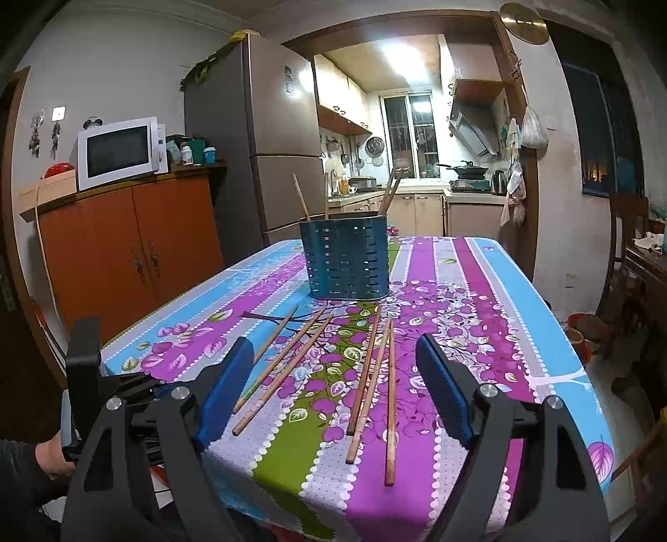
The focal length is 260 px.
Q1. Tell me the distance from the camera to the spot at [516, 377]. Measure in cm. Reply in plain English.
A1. Roughly 20.7 centimetres from the viewpoint.

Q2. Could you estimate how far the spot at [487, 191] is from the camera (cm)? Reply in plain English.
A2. The camera is 184.8 centimetres from the spot at [487, 191].

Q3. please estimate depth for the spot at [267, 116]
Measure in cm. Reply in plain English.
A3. It's roughly 99.3 centimetres from the lens.

